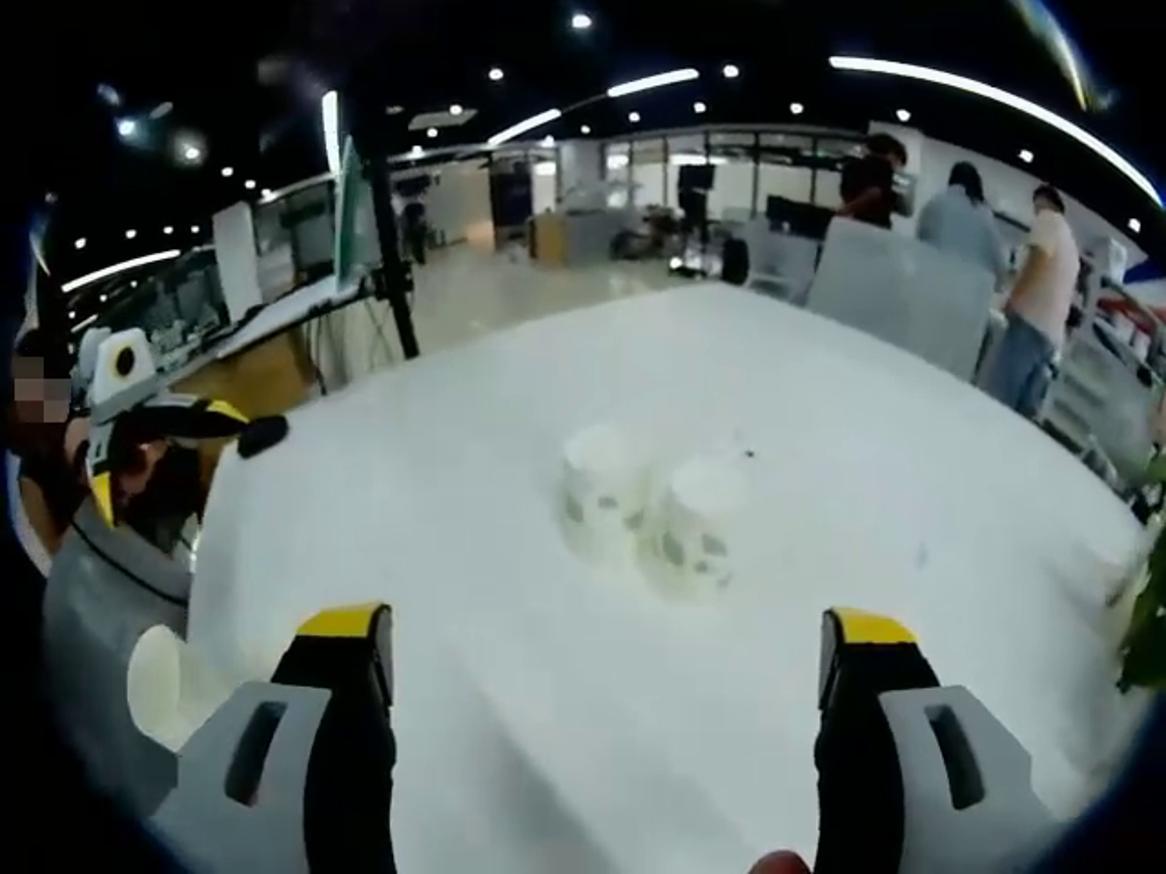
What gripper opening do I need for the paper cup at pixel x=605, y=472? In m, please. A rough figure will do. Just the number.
0.05

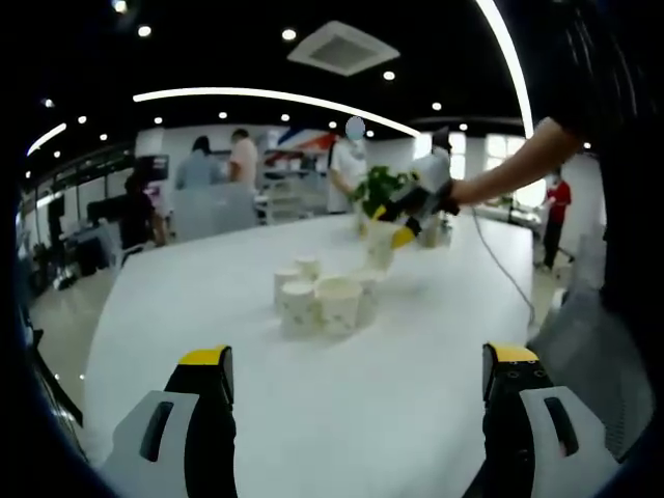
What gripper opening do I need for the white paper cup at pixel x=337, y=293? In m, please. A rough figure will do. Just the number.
0.06

